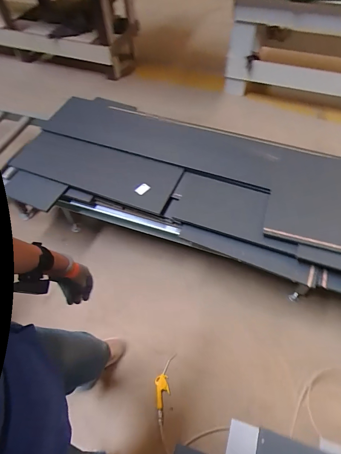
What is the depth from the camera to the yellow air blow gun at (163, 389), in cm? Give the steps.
Edges: (170, 357), (160, 425)
Real size across the view ≈ 29.7 cm
Size in the image = √((170 − 160)² + (425 − 357)²) = 69 px
Focal length ≈ 300 px
Distance = focal length × real size / size in the image = 300 × 29.7 / 69 = 129.1 cm
